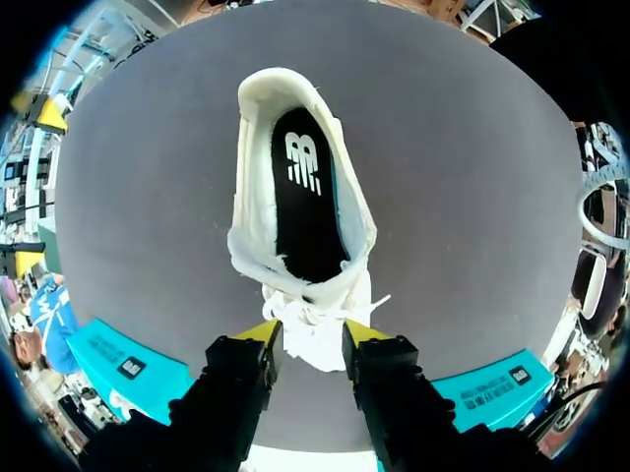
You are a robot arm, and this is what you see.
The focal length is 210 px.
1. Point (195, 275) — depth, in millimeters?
245
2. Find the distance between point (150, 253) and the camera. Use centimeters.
24.5
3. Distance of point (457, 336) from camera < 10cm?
no
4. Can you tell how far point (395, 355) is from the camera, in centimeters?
6.8
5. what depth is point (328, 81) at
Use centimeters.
19.0
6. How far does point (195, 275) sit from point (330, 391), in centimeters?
27.3
